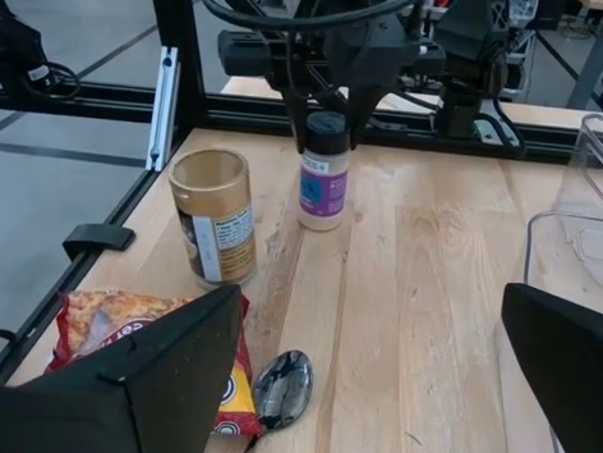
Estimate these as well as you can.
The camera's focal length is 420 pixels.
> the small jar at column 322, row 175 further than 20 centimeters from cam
Yes.
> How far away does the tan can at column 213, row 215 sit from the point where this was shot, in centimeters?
30.6 centimeters.
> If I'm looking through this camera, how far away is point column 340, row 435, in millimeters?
273 millimeters.
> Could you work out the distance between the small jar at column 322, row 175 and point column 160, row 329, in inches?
12.1 inches.
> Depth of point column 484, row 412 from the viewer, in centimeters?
28.3 centimeters.
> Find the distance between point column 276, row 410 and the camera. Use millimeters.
272 millimeters.
